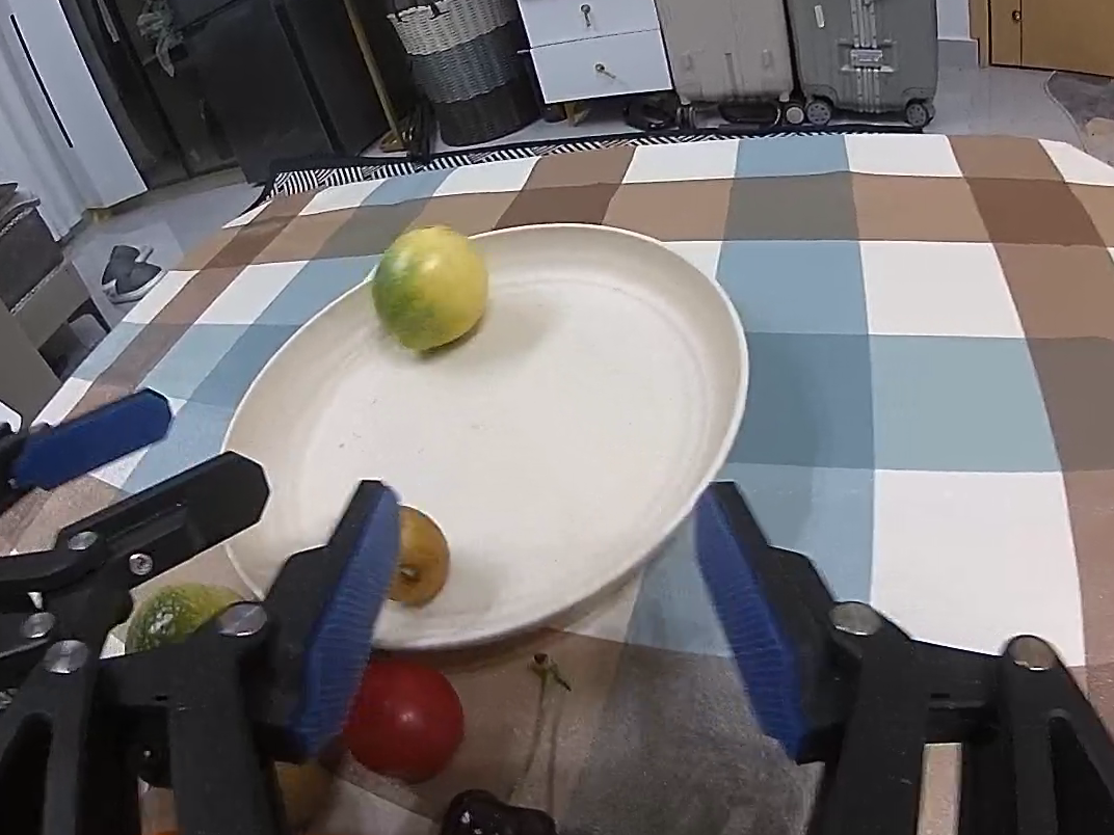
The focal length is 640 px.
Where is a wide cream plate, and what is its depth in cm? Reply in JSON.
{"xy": [560, 438], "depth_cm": 21.6}
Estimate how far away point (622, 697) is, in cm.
14.5
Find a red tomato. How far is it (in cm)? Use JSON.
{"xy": [404, 729], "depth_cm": 12.6}
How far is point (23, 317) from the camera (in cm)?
127.2
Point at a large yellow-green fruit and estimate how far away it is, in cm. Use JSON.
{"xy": [433, 279], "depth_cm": 24.8}
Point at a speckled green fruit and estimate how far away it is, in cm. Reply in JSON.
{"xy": [180, 608], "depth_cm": 14.3}
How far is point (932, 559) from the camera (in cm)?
14.6
